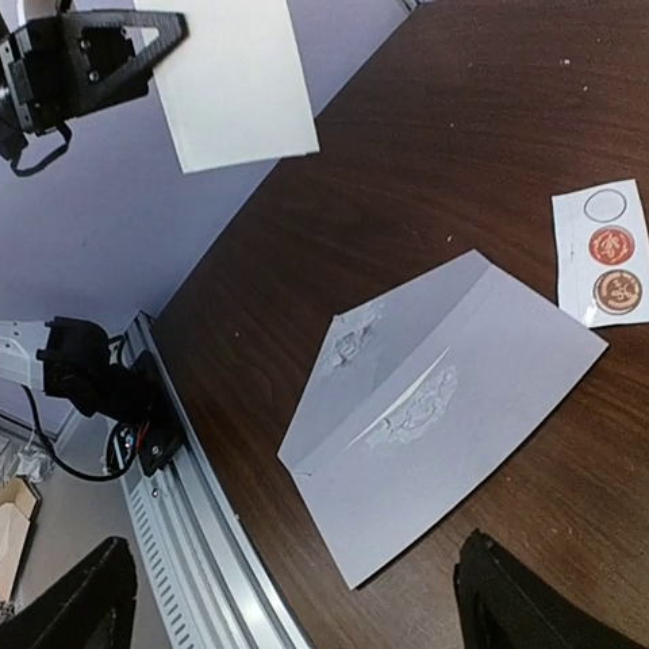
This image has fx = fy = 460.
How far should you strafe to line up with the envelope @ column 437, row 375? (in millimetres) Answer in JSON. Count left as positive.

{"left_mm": -98}

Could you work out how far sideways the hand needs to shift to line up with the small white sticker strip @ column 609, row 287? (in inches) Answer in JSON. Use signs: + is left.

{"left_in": -7.8}

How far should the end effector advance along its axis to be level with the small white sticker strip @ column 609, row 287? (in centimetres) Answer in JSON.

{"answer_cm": 16.5}

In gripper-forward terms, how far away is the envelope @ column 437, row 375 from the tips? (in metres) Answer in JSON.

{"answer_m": 0.196}

